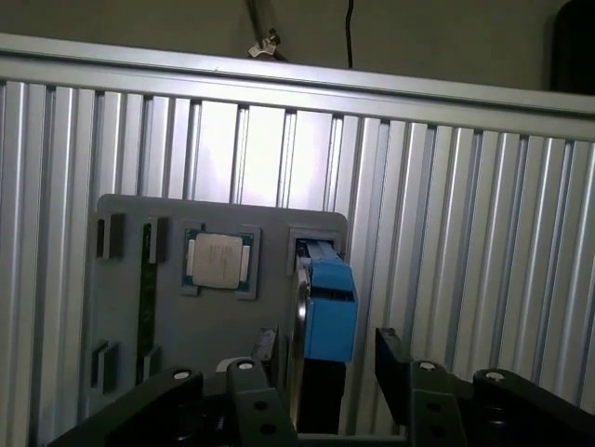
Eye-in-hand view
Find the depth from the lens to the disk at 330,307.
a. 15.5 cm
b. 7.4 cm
a
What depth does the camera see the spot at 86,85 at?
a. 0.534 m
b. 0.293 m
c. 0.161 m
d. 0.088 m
b
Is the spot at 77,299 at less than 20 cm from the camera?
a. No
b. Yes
a
